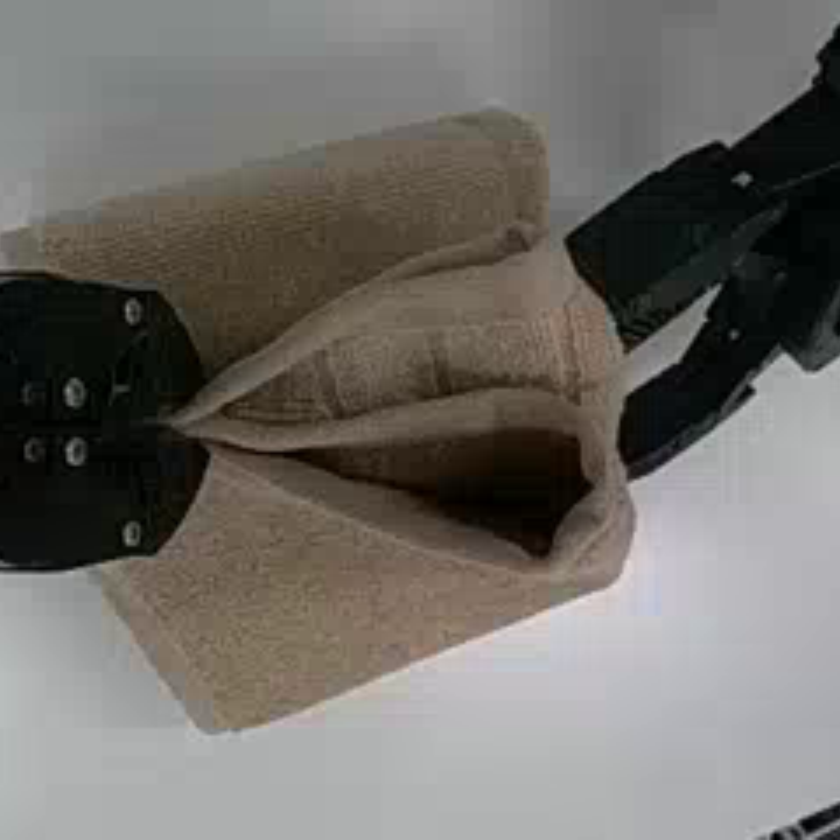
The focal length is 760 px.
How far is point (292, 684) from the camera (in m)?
0.295
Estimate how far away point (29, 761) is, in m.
0.300
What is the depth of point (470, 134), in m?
0.277
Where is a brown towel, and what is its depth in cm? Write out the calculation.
Position in the image: (372, 568)
Opposite edges: (274, 162), (415, 661)
Size in pixels = sqrt((415 - 274)^2 + (661 - 162)^2) = 519 px
True size ≈ 19.8 cm
Depth = focal length * true size / size in pixels = 760 * 19.8 / 519 = 29.0 cm
